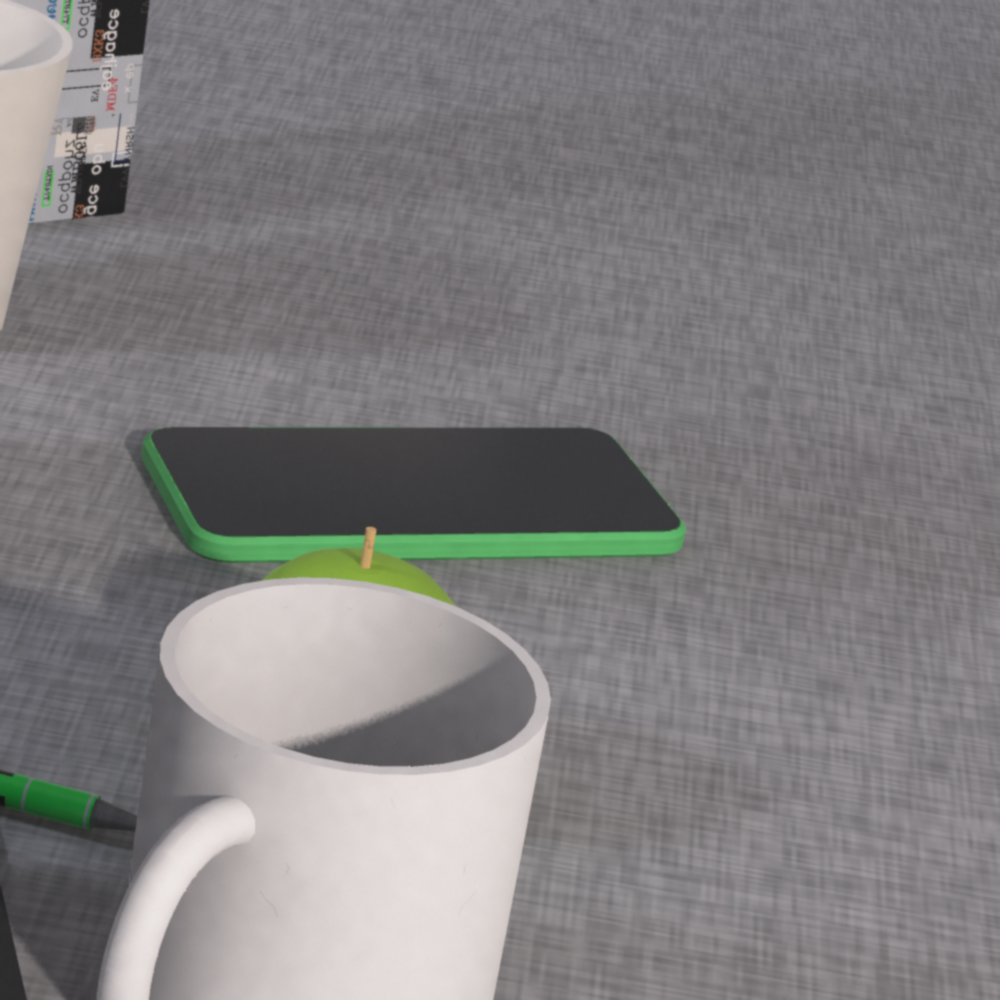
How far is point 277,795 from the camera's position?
24.72 inches

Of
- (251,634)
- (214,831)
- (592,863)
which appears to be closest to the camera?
(214,831)

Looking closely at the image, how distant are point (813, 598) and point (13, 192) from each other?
270 millimetres

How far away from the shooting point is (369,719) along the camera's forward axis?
2.318 feet

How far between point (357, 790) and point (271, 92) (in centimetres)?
67.4

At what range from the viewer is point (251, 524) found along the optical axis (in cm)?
90.2

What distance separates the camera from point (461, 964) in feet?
2.16

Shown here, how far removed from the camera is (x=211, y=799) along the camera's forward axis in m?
0.64

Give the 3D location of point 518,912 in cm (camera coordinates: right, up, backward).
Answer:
(0.4, -9.7, -76.0)

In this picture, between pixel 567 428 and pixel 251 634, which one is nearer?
pixel 251 634

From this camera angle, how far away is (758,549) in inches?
37.80

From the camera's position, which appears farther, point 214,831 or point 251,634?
point 251,634

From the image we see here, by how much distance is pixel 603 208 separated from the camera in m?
1.20

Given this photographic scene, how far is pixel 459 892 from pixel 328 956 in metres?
0.03

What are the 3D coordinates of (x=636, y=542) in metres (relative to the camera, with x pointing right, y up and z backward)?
(0.040, -0.012, -0.938)

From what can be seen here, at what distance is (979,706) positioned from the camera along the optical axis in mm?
893

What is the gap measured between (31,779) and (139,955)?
0.15 metres

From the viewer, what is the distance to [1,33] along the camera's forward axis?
1.01 metres

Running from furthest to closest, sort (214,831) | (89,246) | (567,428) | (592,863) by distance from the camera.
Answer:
(89,246)
(567,428)
(592,863)
(214,831)

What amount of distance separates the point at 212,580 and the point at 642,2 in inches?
25.05

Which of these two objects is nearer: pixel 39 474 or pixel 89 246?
pixel 39 474

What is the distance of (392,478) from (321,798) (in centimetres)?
32.4

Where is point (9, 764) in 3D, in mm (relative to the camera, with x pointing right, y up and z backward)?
(-119, -64, -783)
